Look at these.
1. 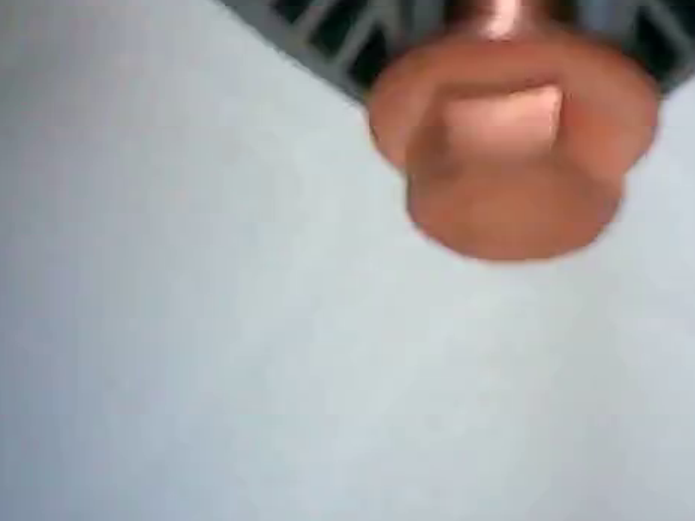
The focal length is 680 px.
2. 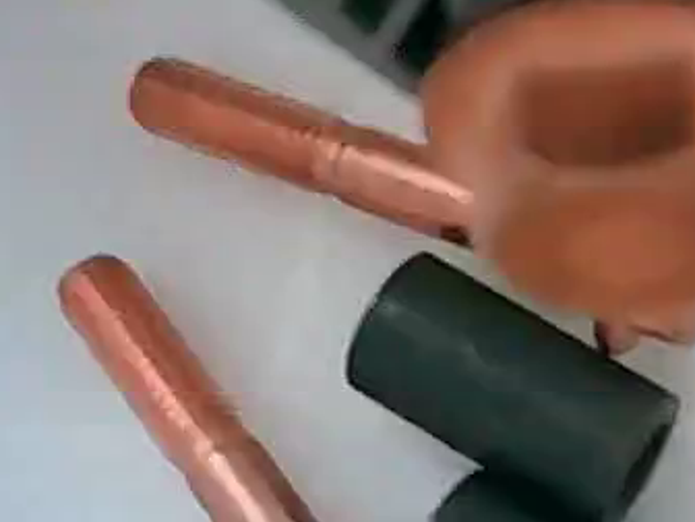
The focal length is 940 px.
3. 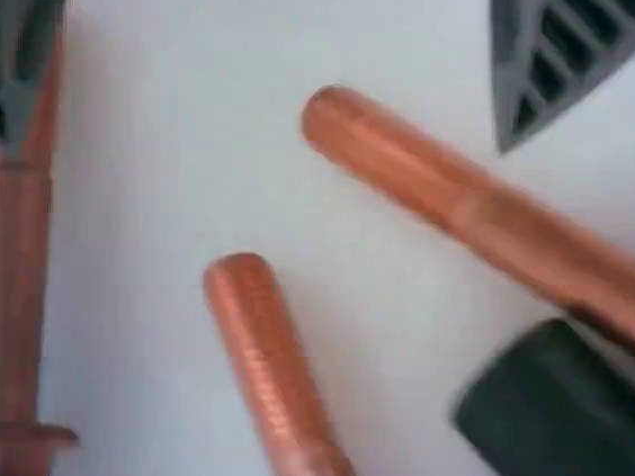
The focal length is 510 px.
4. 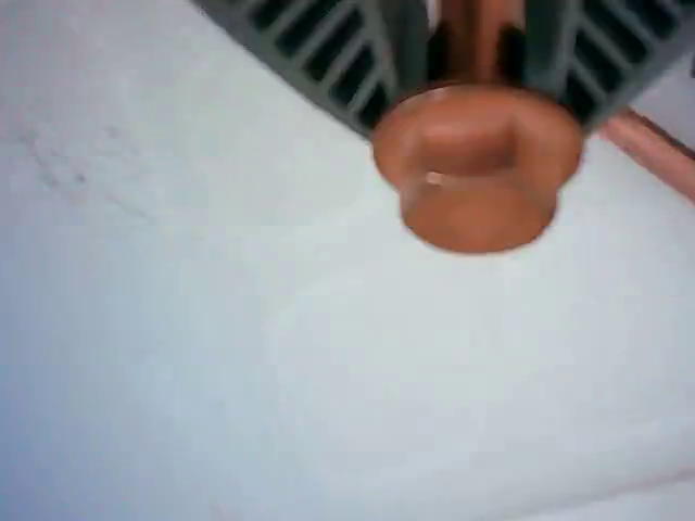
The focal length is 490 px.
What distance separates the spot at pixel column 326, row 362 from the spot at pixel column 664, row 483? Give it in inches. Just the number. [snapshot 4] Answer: 8.6
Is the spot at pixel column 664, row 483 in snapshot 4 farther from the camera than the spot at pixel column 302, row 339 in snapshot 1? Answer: yes
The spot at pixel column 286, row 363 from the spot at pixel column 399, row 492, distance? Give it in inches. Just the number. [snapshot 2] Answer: 1.8
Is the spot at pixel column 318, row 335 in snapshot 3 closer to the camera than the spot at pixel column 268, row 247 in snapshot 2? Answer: yes
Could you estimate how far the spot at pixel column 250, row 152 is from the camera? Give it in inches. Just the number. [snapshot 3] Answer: 5.3
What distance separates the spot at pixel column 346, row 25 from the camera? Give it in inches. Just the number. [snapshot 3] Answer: 5.2
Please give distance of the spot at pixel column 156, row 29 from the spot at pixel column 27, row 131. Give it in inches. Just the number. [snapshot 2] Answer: 1.5
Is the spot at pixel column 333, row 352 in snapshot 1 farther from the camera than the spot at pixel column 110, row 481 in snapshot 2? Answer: no
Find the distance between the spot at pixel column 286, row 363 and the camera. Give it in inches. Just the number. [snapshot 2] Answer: 9.0
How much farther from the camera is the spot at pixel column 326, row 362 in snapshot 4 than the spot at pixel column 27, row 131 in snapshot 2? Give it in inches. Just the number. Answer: 1.3
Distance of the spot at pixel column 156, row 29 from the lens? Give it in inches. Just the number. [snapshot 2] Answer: 8.4
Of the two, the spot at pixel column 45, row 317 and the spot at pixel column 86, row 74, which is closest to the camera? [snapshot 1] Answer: spot at pixel column 86, row 74
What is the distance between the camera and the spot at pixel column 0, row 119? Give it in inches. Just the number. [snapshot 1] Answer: 6.0
